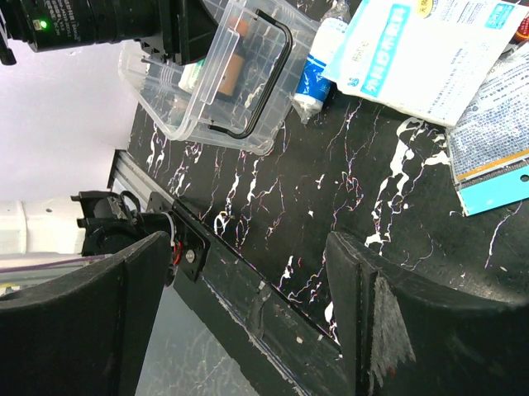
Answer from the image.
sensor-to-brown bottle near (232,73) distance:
29.1 cm
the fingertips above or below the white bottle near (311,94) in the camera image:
below
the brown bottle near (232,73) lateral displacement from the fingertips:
left 1.8 cm
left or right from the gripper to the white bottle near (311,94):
right
